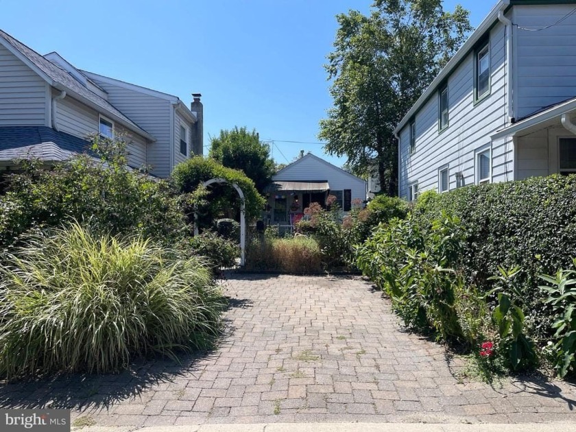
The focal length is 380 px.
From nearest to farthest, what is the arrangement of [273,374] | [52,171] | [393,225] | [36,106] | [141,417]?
[141,417]
[273,374]
[52,171]
[393,225]
[36,106]

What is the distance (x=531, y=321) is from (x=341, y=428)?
2.49m

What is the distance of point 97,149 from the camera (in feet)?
20.8

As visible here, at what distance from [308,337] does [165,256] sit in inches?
93.9

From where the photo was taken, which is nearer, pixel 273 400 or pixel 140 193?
pixel 273 400

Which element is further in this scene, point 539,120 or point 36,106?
point 36,106

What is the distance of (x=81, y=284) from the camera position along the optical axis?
4.05 metres

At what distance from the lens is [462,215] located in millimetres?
6152

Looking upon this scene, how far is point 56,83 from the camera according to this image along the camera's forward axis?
10766 mm

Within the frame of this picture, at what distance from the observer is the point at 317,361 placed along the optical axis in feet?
13.7

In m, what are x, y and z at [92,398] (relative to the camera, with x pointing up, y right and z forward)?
(-1.63, -1.74, 3.44)

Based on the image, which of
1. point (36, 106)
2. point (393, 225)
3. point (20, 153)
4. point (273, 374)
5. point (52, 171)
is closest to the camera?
point (273, 374)

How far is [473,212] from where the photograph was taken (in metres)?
5.77

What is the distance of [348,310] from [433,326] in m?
1.59

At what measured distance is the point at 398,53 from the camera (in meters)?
22.4

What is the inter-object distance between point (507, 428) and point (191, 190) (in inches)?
369

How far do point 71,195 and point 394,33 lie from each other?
22741 millimetres

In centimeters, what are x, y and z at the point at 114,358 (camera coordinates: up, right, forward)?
(-148, -180, 400)

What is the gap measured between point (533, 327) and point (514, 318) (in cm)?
66

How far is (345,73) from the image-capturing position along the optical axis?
23375 mm

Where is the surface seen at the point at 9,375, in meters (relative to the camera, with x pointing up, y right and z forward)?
(-1.56, -2.72, 3.76)

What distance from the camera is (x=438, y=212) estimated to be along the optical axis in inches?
274

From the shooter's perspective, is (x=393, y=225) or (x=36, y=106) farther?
(x=36, y=106)
